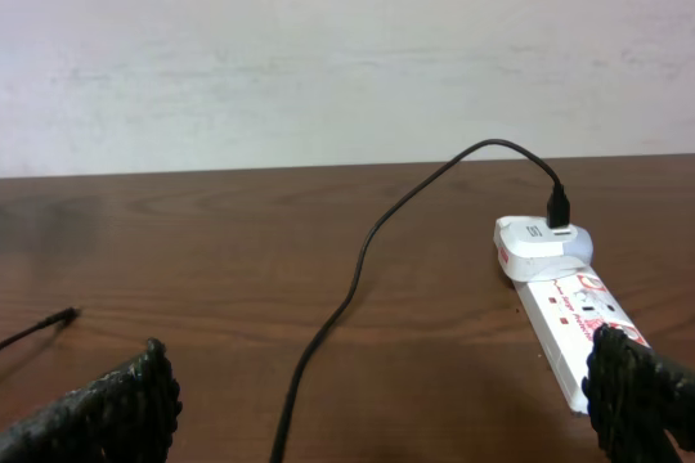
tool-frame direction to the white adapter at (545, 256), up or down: down
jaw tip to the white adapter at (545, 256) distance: 263 millimeters
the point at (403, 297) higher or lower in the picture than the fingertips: higher
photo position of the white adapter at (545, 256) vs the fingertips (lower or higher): higher
